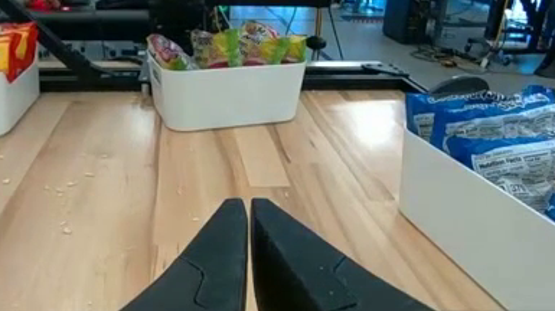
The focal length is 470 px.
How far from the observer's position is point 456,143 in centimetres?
37.5

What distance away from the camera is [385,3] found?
4978mm

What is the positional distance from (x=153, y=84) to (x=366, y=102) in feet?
1.05

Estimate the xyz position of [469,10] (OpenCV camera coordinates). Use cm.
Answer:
(185.7, -143.1, 483.2)

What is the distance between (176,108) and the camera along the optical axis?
1.850ft

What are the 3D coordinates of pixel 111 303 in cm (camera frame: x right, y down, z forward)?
(-11.4, 10.2, 31.1)

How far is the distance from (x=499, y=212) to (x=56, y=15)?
0.76 meters

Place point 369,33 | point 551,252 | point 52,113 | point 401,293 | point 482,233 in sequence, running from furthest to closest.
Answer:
point 369,33 > point 52,113 > point 482,233 > point 551,252 > point 401,293

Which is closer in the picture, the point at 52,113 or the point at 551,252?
the point at 551,252

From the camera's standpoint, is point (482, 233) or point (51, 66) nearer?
point (482, 233)

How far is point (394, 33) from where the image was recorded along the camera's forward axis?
15.597 ft

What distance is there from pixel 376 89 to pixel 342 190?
1.208 feet

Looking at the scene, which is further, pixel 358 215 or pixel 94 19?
pixel 94 19

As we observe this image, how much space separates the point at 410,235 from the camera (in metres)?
0.42

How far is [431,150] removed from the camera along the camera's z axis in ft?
1.28

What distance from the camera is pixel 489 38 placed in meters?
4.33

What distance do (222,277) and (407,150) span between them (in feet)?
1.23

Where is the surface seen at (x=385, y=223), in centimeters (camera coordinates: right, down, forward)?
(9.3, 6.0, 43.5)

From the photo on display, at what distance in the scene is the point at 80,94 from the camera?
683mm

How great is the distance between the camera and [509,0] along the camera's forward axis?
4.09 m

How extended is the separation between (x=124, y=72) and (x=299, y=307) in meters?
0.72

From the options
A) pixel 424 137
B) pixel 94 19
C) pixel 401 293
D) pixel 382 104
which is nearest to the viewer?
pixel 401 293

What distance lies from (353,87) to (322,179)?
1.123 ft
